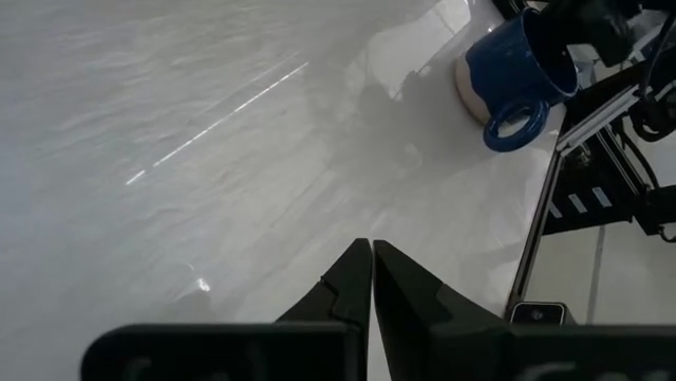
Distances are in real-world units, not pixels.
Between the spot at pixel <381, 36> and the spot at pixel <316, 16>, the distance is 8.0 centimeters.
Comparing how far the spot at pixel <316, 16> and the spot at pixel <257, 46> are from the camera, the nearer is the spot at pixel <257, 46>.
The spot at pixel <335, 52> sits 30.8 centimeters from the camera.
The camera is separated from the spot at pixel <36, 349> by 15.0 centimeters.
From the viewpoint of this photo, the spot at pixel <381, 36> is 35.4 centimeters away.
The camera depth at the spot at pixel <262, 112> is 24.7 centimeters.
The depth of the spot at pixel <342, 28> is 32.3 centimeters.
